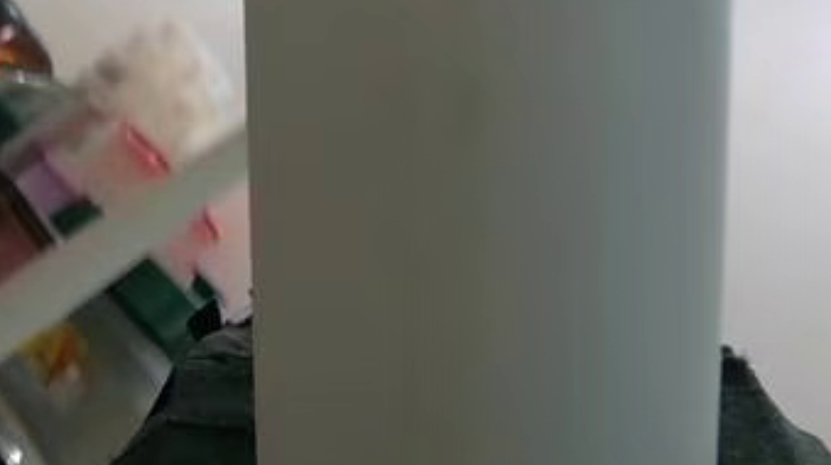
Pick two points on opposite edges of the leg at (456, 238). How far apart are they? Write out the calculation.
True size ≈ 2.9 cm
Edge pixels: (256, 238), (721, 238)
Size in pixels = 721 − 256 = 465 px
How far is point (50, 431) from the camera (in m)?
0.863
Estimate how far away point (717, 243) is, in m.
0.062
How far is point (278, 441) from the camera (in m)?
0.062
